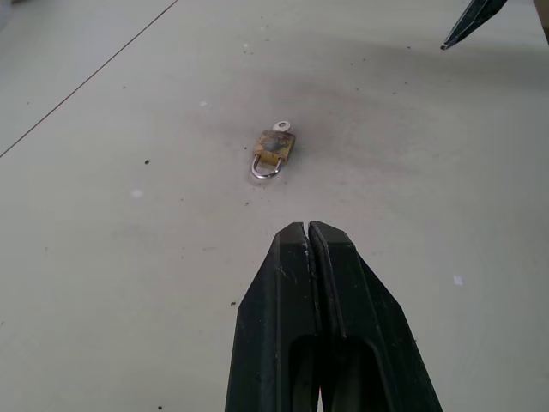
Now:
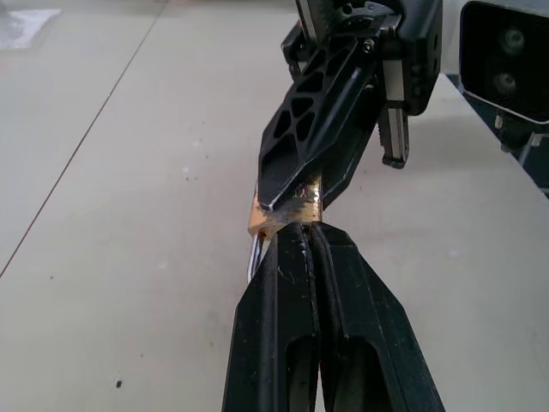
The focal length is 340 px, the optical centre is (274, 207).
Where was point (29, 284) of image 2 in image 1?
[105, 90]
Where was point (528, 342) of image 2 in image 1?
[484, 238]
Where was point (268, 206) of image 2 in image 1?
moved
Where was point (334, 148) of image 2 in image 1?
moved
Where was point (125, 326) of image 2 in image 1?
[162, 132]
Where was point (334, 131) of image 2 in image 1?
moved
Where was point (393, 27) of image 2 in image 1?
out of view
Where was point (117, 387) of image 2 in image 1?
[145, 164]
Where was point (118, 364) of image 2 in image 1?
[150, 151]
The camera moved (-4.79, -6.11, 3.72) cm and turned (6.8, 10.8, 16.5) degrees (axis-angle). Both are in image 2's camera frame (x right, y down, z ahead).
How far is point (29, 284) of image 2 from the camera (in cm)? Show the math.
Match in image 1: (105, 90)
Lens distortion: small
Corrected for the turn = (105, 90) rotated by (-6.8, -10.8, -16.5) degrees = (-2, 188)
Parallax in y = 188 − 284 = -96 px
Pixels from centre = 188 − 207 = -19 px
Depth = (focal length × move down − pixels from centre × move ahead) / parallax = (340 × (-6.11) − (-19) × 3.72) / (-96) = (-2077.4 − (-70.68)) / (-96) = -2006.72 / (-96) = 20.9 cm
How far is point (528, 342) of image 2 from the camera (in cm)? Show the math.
Match in image 1: (484, 238)
Lens distortion: small
Corrected for the turn = (484, 238) rotated by (-6.8, -10.8, -16.5) degrees = (411, 226)
Parallax in x = 411 − 528 = -117 px
Pixels from centre = 411 − 274 = 137 px
Depth = (focal length × move right − pixels from centre × move ahead) / parallax = (340 × (-4.79) − 137 × 3.72) / (-117) = (-1628.6 − 509.64) / (-117) = -2138.24 / (-117) = 18.3 cm
